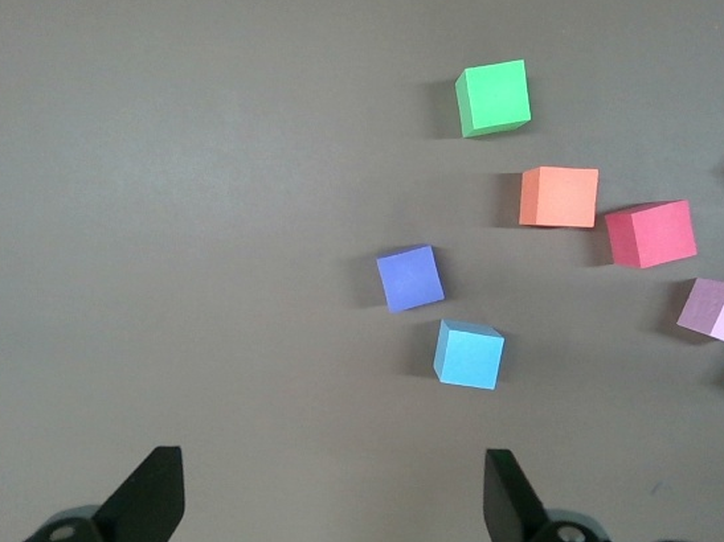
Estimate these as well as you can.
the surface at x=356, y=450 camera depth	625 mm
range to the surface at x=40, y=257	604 mm
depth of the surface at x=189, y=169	593 mm
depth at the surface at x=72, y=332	613 mm
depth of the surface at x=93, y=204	598 mm
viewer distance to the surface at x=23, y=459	630 mm
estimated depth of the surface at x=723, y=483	626 mm
